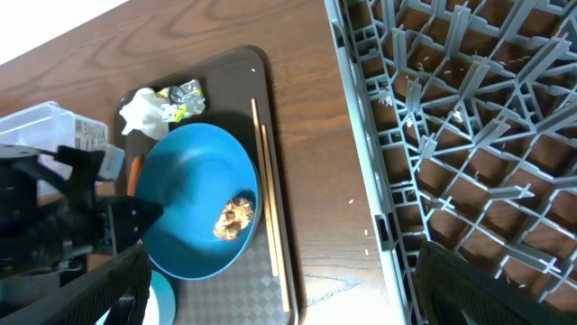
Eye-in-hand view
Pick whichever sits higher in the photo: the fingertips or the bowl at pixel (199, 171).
the bowl at pixel (199, 171)
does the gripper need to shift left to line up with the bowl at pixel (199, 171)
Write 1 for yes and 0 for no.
1
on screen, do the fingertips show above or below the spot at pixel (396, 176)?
below
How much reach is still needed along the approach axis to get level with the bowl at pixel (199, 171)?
12.5 in
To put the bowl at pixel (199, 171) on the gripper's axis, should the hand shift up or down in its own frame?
down
